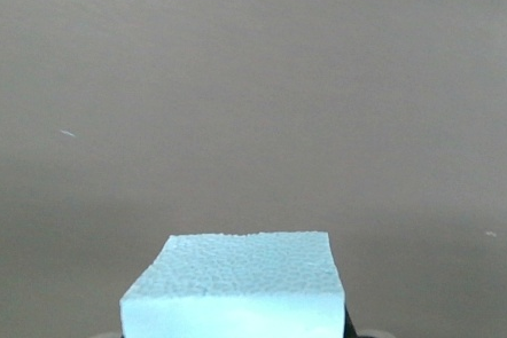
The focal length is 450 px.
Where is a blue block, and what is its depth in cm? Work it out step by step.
Location: (233, 317)
Edge pixels: (124, 331), (342, 331)
Span in the image = 342 - 124 = 218 px
Actual span ≈ 5.5 cm
Depth = focal length · actual span / span in the image = 450 · 5.5 / 218 = 11.4 cm
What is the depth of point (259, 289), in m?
0.113
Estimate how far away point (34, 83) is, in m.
0.428
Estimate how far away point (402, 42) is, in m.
0.410
